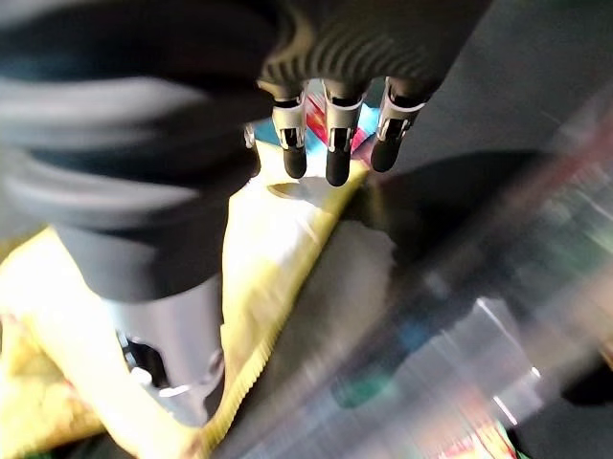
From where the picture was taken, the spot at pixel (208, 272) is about 7.3 centimeters away.
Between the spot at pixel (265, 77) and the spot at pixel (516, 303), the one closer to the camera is the spot at pixel (265, 77).
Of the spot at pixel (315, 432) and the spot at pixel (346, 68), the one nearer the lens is the spot at pixel (346, 68).
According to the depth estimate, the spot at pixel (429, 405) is 14.8 centimeters from the camera.
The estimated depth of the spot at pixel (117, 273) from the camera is 6.2 centimeters.
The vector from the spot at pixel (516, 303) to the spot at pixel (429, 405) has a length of 6.6 centimeters.
